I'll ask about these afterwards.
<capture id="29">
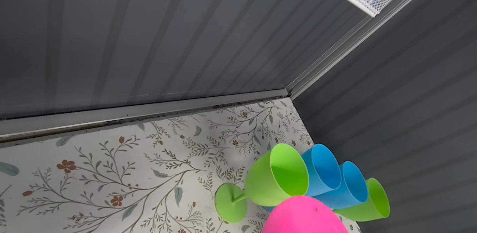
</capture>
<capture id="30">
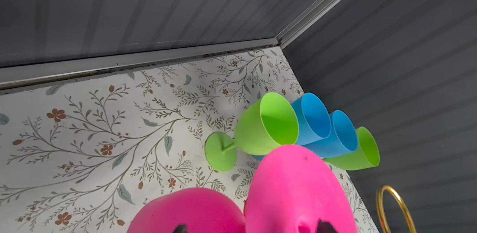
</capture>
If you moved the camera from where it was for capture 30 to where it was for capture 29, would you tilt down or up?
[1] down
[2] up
2

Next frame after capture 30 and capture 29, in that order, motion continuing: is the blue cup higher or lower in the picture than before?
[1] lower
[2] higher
1

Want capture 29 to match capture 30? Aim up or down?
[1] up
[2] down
2

